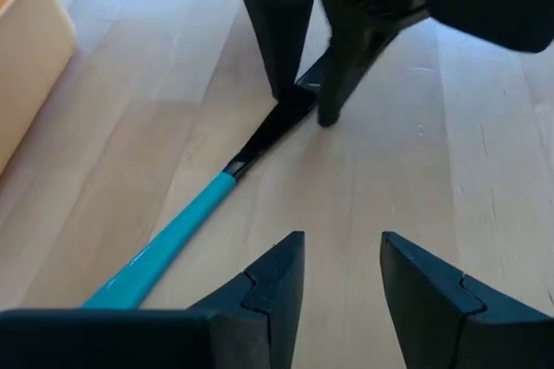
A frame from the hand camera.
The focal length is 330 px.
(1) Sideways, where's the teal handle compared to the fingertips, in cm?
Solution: Left 9.1 cm
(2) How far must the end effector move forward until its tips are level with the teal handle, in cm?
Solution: 2.0 cm
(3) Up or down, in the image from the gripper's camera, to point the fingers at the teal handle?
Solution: Down
